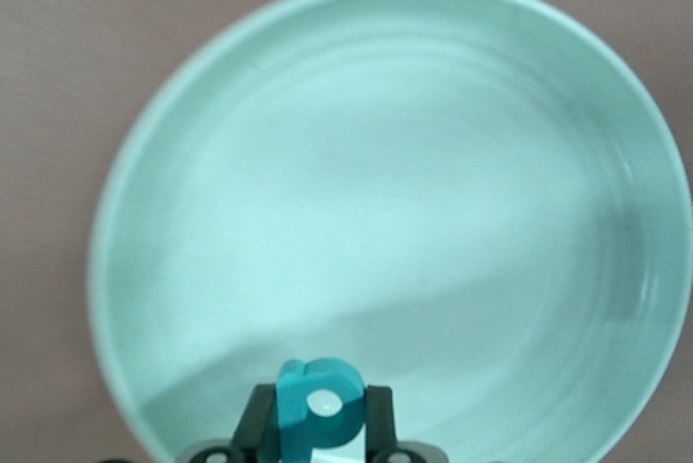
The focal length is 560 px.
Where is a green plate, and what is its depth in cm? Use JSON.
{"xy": [407, 177], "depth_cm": 18.8}
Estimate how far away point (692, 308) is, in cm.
22.3
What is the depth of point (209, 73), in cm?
16.0
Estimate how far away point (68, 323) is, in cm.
19.5
